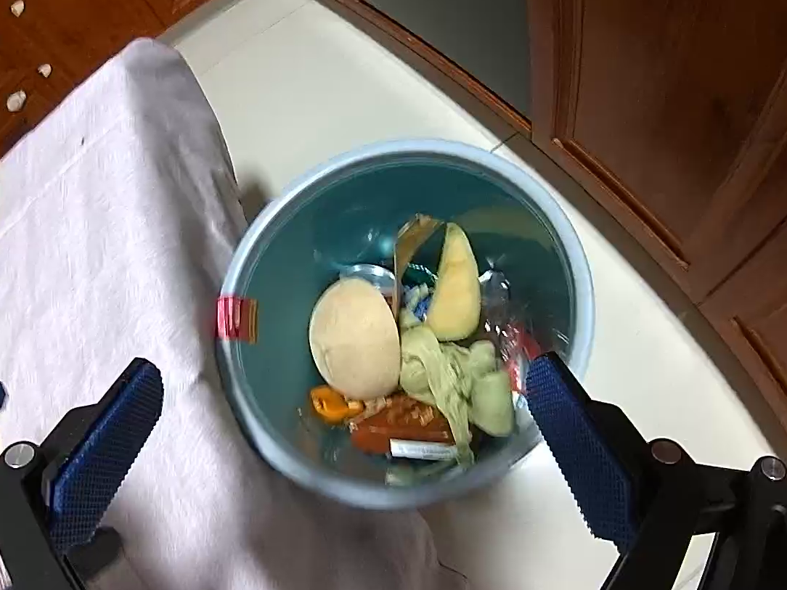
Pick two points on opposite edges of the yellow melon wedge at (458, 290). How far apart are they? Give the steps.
Real span: about 8.5 cm
Endpoints: (447, 341), (470, 243)
Span in pixels = sqrt((470 - 447)^2 + (341 - 243)^2) = 101 px
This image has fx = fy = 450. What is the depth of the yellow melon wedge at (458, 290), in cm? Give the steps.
Distance from the camera = focal length * real span / span in pixels = 450 * 8.5 / 101 = 37.9 cm
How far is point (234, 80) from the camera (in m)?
1.156
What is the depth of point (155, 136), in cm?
36.2
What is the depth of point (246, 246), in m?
0.304
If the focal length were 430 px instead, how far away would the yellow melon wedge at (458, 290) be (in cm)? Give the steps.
Distance from the camera = focal length * real span / span in pixels = 430 * 8.5 / 101 = 36.2 cm
